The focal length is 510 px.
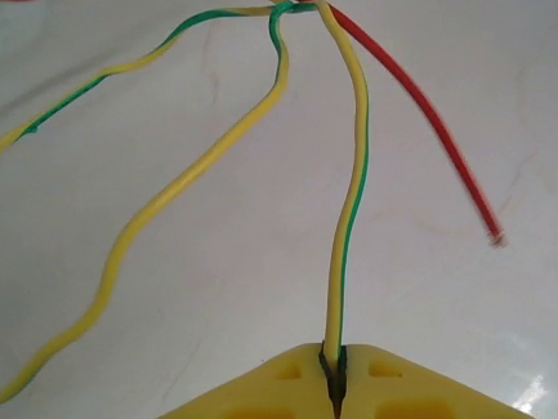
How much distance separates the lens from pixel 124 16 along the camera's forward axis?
239 mm

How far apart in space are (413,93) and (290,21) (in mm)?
72

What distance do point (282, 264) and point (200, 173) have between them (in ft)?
0.171

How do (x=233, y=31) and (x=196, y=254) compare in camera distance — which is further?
(x=233, y=31)

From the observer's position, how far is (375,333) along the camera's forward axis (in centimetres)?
21.3

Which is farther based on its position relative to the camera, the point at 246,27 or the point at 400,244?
the point at 246,27

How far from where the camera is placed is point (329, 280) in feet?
0.712

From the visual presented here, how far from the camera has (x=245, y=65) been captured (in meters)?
0.241

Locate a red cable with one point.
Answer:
(415, 88)

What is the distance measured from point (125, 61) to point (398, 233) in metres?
0.146

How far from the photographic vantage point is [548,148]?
253mm

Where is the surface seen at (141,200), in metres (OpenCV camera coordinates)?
(-0.056, -0.004, 0.216)

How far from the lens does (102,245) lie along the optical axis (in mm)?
209

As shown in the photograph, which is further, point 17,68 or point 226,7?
point 226,7

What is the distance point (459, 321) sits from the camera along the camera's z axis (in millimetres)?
220

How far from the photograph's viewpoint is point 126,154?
8.68 inches

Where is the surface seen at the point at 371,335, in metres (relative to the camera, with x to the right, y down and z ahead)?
(0.039, 0.053, 0.213)

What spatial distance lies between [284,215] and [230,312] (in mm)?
46
